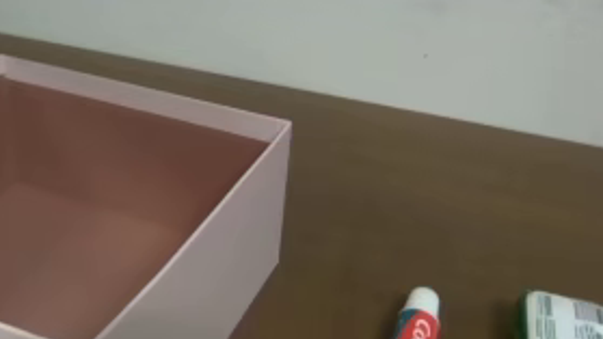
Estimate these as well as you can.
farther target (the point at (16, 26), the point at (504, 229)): The point at (16, 26)
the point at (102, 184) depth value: 43.5 centimeters
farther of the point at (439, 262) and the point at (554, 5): The point at (554, 5)
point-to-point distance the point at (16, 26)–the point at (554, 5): 52.0 centimeters
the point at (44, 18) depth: 69.9 centimeters
